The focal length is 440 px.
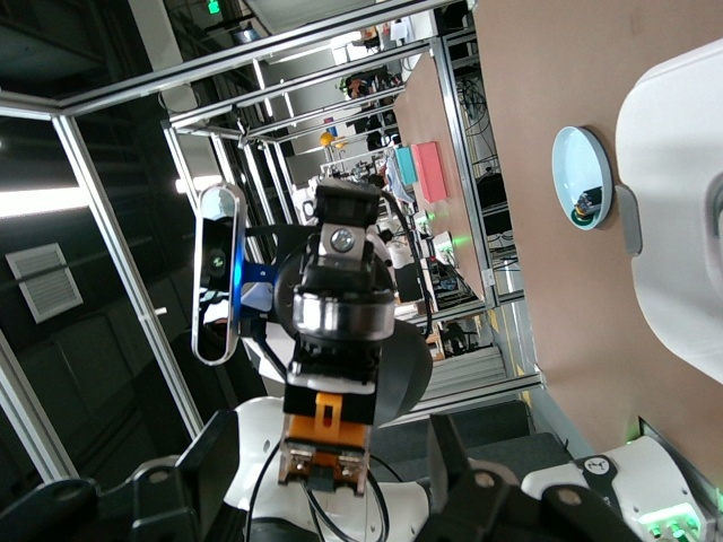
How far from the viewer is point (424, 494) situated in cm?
74.4

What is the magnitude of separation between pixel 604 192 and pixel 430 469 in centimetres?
69.4

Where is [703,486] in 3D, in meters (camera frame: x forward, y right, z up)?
(0.653, 0.510, -0.321)

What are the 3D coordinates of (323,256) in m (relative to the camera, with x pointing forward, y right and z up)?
(0.276, -0.026, 0.010)

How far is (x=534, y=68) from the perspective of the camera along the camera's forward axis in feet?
2.841

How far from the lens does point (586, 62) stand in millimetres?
672

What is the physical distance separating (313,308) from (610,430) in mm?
943

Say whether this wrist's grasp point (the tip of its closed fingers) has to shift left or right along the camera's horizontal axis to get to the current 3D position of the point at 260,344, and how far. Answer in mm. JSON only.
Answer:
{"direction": "left", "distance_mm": 69}

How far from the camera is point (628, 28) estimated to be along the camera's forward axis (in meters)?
0.557

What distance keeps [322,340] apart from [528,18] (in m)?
0.854

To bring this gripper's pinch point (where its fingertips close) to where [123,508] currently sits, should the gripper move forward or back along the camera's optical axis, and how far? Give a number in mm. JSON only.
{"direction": "back", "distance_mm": 57}

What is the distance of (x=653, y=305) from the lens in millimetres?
380

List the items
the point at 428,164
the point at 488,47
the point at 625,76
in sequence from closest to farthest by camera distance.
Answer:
the point at 625,76 → the point at 488,47 → the point at 428,164

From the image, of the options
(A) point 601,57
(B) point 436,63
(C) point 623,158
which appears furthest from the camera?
(B) point 436,63

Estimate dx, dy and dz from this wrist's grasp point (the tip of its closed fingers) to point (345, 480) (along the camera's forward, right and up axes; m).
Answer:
(0.106, -0.001, -0.069)

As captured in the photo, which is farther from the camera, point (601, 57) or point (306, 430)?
point (601, 57)

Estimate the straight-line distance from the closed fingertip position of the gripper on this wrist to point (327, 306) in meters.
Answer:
0.107

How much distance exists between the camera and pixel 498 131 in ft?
3.924

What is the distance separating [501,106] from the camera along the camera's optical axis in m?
1.124

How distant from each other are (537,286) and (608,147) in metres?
0.584

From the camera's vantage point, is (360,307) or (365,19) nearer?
(360,307)

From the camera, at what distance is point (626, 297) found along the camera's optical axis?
28.93 inches

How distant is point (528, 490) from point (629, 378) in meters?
0.278

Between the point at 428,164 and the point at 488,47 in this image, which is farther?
the point at 428,164

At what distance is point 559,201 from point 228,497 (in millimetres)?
809

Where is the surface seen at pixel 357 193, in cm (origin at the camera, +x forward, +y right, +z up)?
(28.2, -0.4, 5.1)

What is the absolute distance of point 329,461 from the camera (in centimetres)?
26.7
